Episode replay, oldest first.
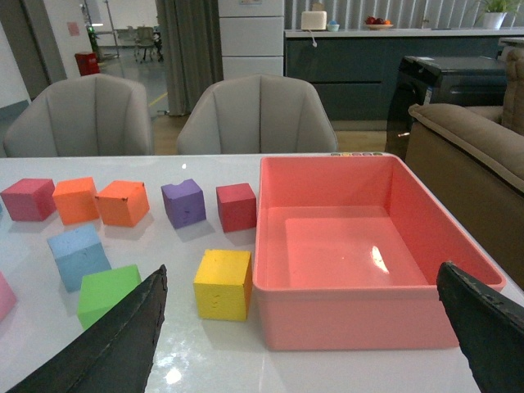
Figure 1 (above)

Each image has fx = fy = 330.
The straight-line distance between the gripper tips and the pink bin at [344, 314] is 26 centimeters.
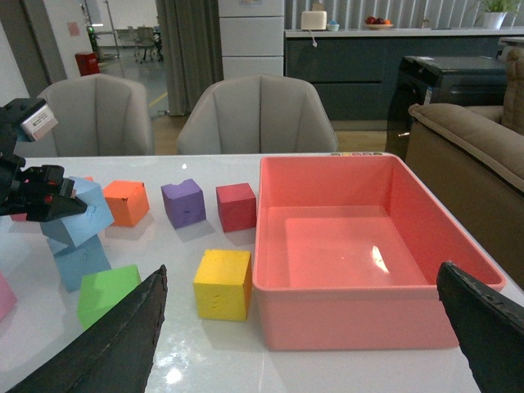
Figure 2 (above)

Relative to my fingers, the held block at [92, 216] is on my left.
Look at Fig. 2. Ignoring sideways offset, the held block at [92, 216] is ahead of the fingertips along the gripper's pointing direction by 28 centimeters.
